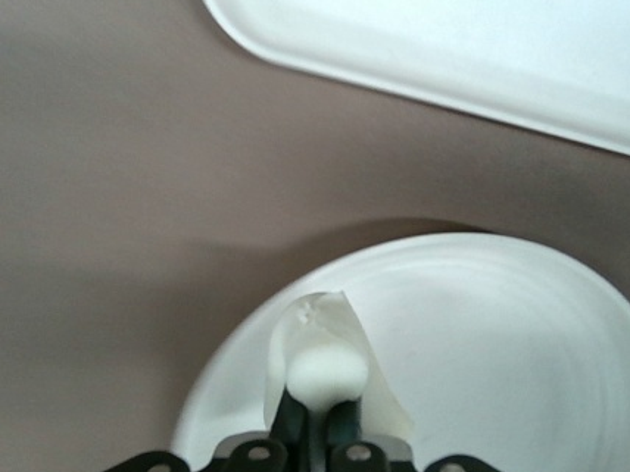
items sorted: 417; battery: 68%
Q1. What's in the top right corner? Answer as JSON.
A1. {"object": "tray"}

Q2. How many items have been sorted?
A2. 417 items

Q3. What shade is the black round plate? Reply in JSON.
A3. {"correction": "the round plate is not black", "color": "white"}

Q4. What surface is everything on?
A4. A plain brownish-grey surface

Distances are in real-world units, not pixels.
Q5. Measure the straight-line distance from point (308, 103) to point (560, 313). Round it. Tell me briefly.
A5. My estimate is 12 cm.

Q6. Report the depth value at point (560, 313). Round it. Tell me briefly.
A6. Roughly 20 cm from the viewpoint.

Q7. Please give distance of point (527, 244) from the point at (323, 369). Round it. Tell me briefly.
A7. Roughly 9 cm in a straight line.

